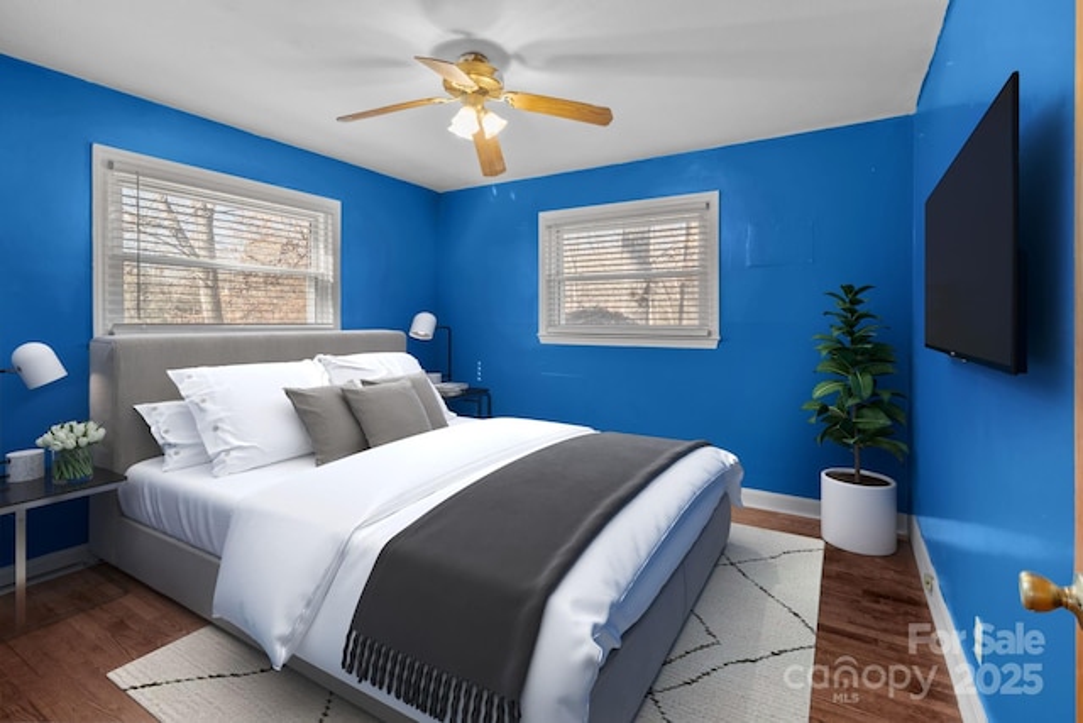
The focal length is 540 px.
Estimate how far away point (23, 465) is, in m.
2.35
